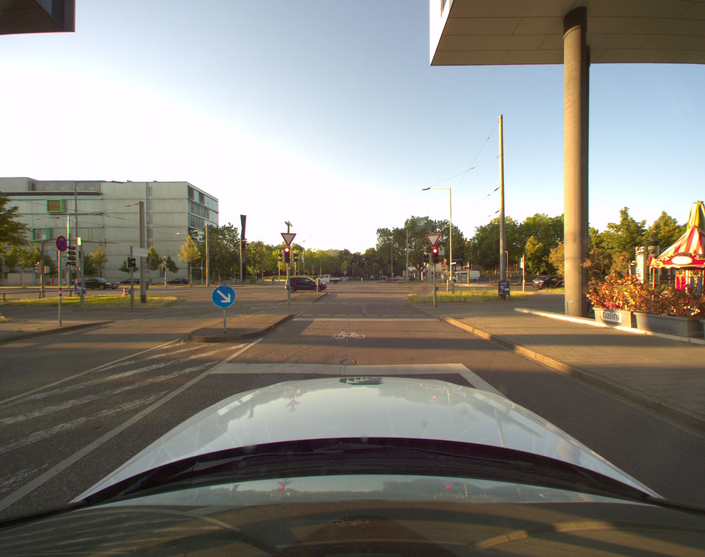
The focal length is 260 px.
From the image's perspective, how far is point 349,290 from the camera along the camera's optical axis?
28816 mm

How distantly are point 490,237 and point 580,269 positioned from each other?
190ft

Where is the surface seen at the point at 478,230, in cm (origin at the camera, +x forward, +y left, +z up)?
(7177, -3281, 1237)

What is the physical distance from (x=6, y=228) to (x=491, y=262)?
234 feet

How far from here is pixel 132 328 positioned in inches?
358

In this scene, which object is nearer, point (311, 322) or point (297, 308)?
point (311, 322)

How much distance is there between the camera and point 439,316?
1078 cm

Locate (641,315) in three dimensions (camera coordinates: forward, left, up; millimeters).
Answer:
(6347, -6845, -911)

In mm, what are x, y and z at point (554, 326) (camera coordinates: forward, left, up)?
(7473, -5599, -1385)

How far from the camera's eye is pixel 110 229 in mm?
68616

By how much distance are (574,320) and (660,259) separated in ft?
8.73

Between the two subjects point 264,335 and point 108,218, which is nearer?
point 264,335

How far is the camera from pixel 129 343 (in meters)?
6.73

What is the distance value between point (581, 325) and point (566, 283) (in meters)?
2.57

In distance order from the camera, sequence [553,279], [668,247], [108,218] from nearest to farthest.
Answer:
[668,247]
[553,279]
[108,218]

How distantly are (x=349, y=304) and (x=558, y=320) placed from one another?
32.8 feet

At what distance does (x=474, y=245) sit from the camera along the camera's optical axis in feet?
223

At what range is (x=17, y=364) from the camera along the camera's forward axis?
5.22 meters

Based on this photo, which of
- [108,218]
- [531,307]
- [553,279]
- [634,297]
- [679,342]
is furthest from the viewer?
[108,218]

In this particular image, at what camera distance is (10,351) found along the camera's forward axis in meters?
6.33

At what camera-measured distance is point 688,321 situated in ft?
18.4

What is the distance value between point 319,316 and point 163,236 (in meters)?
77.0

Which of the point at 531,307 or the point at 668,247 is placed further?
the point at 531,307
